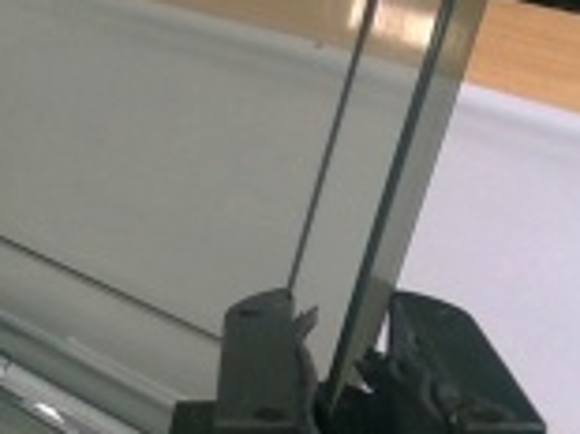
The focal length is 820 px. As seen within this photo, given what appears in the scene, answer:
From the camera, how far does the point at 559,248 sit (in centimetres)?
18.8

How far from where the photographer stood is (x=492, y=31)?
311 mm

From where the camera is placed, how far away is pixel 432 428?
0.076m

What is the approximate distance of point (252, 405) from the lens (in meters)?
0.075

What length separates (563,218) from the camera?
0.646ft
